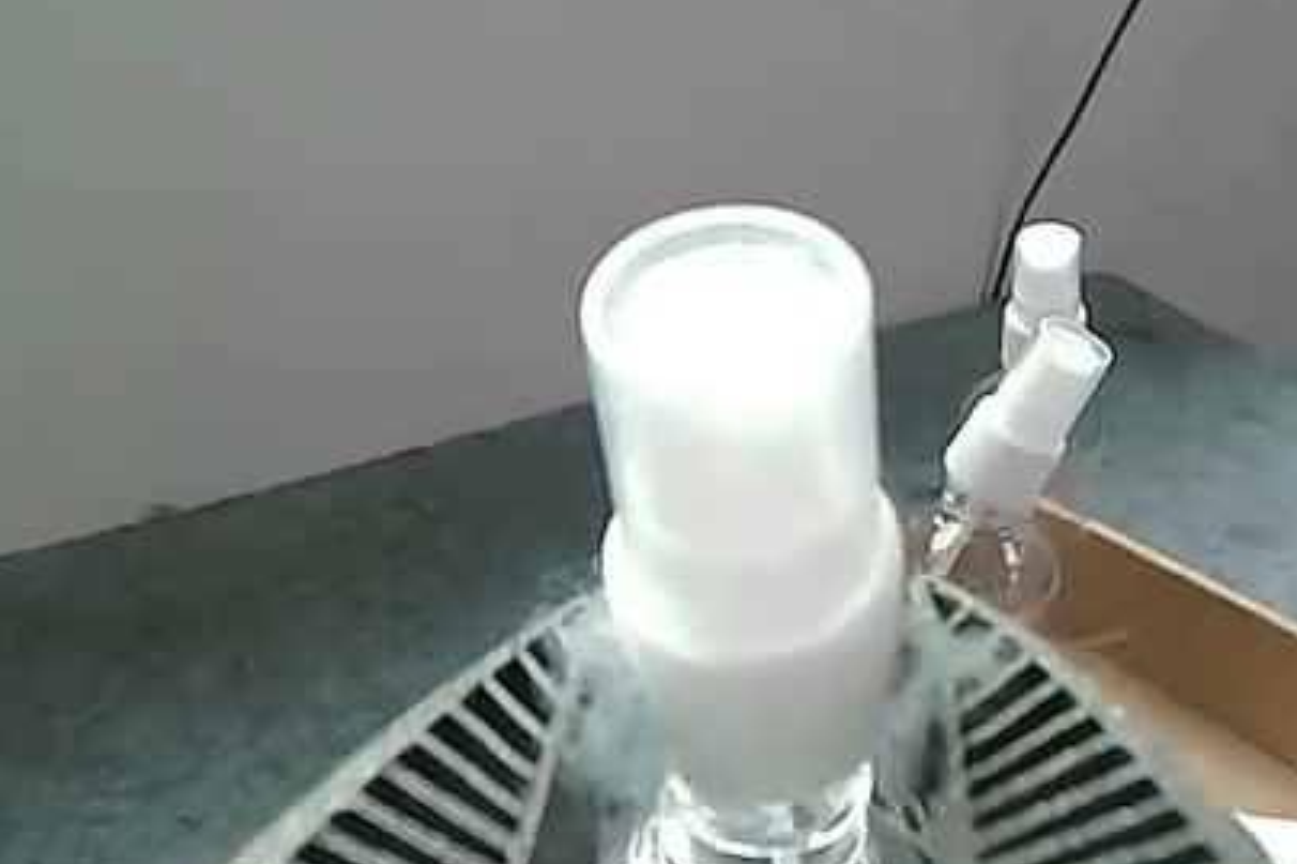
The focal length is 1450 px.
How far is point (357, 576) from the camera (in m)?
0.537
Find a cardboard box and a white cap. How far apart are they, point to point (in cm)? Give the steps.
Cardboard box: at (1279, 717), depth ≈ 46.2 cm
White cap: at (1003, 457), depth ≈ 41.1 cm
Gap in the image plane ≈ 12.9 cm
Depth gap = 46.2 − 41.1 = 5.1 cm
Distance = √(gap in the image plane² + depth gap²) = √(12.9² + 5.1²) = 13.9 cm
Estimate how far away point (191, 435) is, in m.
0.580
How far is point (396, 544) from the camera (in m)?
0.562
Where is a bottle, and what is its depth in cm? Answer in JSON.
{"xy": [980, 537], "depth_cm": 42.2}
